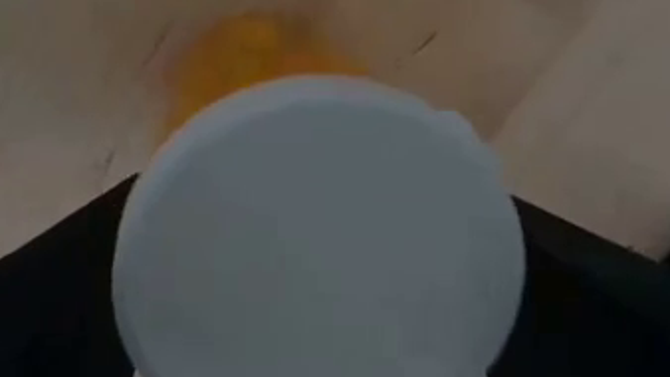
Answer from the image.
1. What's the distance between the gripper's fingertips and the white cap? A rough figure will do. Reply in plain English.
My estimate: 4 cm.
